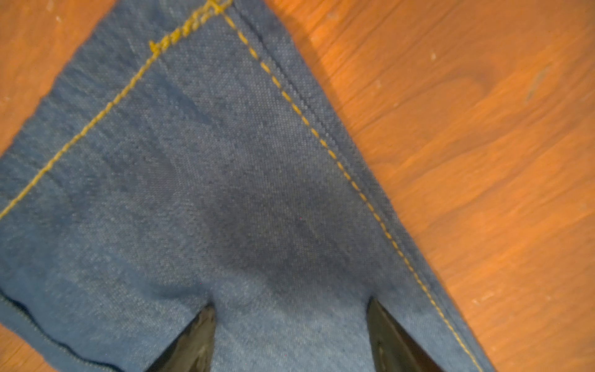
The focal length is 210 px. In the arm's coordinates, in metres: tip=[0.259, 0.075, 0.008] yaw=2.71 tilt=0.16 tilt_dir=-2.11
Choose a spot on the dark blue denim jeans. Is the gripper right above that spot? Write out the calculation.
Dark blue denim jeans: at (189, 185)
Going straight down, the gripper lands at: (290, 312)
Gap right in the image ≈ -0.036 m
Gap up in the image ≈ 0.056 m
Image right, in the arm's axes = (cos(yaw), sin(yaw)) = (cos(2.71), sin(2.71)) = (-0.908, 0.418)
Image up, in the arm's axes = (-sin(yaw), cos(yaw)) = (-0.418, -0.908)
Move = gap right · image right + gap up · image up = -0.036 · (-0.908, 0.418) + 0.056 · (-0.418, -0.908) = (0.009, -0.066) m
Goal = tip + move = (0.259, 0.075) + (0.009, -0.066) = (0.268, 0.009) m
Length of the move = √(0.009² + (-0.066)²) = 0.067 m
Lined up (within 0.02 m)? 0.067 ≥ 0.02, so no
